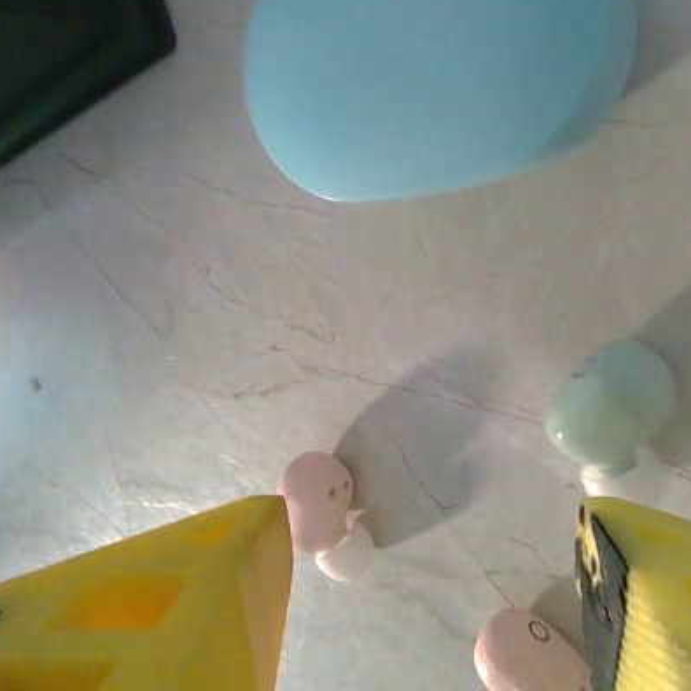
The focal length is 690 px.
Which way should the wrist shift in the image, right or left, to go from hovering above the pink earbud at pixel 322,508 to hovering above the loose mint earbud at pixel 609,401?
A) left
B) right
B
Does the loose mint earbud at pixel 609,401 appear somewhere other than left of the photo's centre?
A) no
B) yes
B
